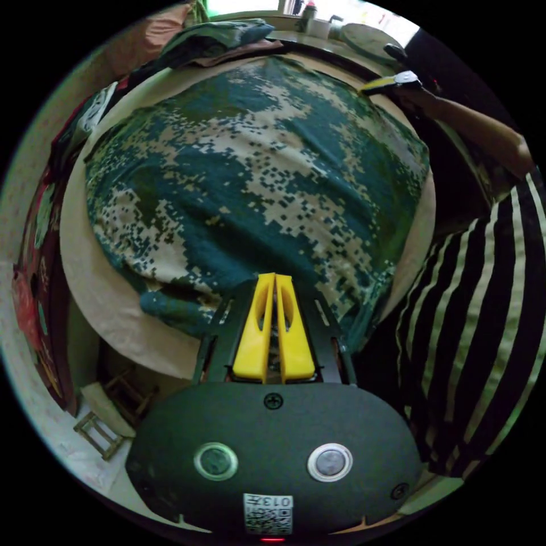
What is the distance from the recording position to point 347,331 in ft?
0.66

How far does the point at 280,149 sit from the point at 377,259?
22.1 centimetres

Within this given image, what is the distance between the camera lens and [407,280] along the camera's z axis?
222 millimetres

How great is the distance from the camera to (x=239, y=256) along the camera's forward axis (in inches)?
7.71

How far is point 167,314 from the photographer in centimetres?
17.2

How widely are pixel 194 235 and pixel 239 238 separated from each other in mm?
61

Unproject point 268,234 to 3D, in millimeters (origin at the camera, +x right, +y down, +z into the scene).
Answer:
(-10, -55, 197)

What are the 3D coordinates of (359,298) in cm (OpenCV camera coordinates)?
(11.6, 2.9, 20.5)

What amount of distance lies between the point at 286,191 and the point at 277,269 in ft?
0.35

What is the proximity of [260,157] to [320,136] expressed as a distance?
0.387ft

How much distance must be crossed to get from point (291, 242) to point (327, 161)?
0.492ft

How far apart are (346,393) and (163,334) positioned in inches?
9.70

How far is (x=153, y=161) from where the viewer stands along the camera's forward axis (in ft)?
0.58

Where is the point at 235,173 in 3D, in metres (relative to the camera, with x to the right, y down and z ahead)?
(-0.058, -0.145, 0.190)

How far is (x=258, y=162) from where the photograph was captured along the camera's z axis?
0.633ft

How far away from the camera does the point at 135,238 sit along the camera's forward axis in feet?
0.60

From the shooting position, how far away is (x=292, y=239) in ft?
0.66

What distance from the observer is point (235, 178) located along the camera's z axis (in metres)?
0.19
